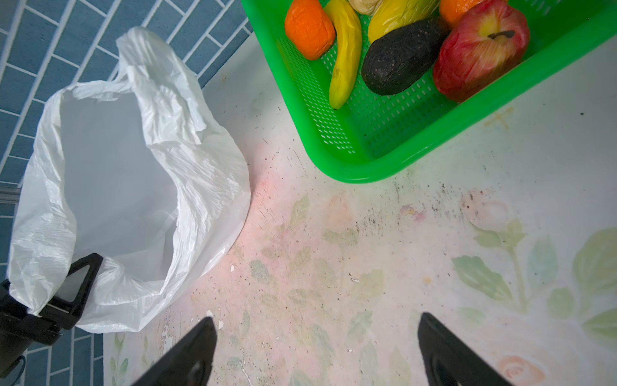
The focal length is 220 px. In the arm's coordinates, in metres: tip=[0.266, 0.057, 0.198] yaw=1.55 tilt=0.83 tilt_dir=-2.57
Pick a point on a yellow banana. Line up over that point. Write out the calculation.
Yellow banana: at (341, 13)
Spot straight below the gripper: (396, 275)
Error right in the image ~ -0.037 m
Error up in the image ~ 0.316 m
Image right, in the arm's axes = (cos(yaw), sin(yaw)) = (cos(1.55), sin(1.55)) = (0.021, 1.000)
Image up, in the arm's axes = (-sin(yaw), cos(yaw)) = (-1.000, 0.021)
Move = error right * image right + error up * image up = -0.037 * (0.021, 1.000) + 0.316 * (-1.000, 0.021) = (-0.317, -0.030) m
Goal = tip + move = (0.266, 0.057) + (-0.317, -0.030) = (-0.051, 0.027) m
Length of the move = sqrt((-0.317)**2 + (-0.030)**2) = 0.318 m
Already lined up (within 0.02 m)? 0.318 >= 0.02, so no
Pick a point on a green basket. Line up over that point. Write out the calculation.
Green basket: at (363, 141)
Spot straight below the gripper: (396, 275)
Error right in the image ~ -0.027 m
Error up in the image ~ 0.158 m
Image right, in the arm's axes = (cos(yaw), sin(yaw)) = (cos(1.55), sin(1.55)) = (0.021, 1.000)
Image up, in the arm's axes = (-sin(yaw), cos(yaw)) = (-1.000, 0.021)
Move = error right * image right + error up * image up = -0.027 * (0.021, 1.000) + 0.158 * (-1.000, 0.021) = (-0.159, -0.024) m
Goal = tip + move = (0.266, 0.057) + (-0.159, -0.024) = (0.107, 0.033) m
Length of the move = sqrt((-0.159)**2 + (-0.024)**2) = 0.161 m
Already lined up (within 0.02 m)? 0.161 >= 0.02, so no
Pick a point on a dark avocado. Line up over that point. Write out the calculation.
Dark avocado: at (401, 55)
Spot straight below the gripper: (396, 275)
Error right in the image ~ 0.033 m
Error up in the image ~ 0.213 m
Image right, in the arm's axes = (cos(yaw), sin(yaw)) = (cos(1.55), sin(1.55)) = (0.021, 1.000)
Image up, in the arm's axes = (-sin(yaw), cos(yaw)) = (-1.000, 0.021)
Move = error right * image right + error up * image up = 0.033 * (0.021, 1.000) + 0.213 * (-1.000, 0.021) = (-0.212, 0.037) m
Goal = tip + move = (0.266, 0.057) + (-0.212, 0.037) = (0.054, 0.094) m
Length of the move = sqrt((-0.212)**2 + 0.037**2) = 0.215 m
Already lined up (within 0.02 m)? 0.215 >= 0.02, so no
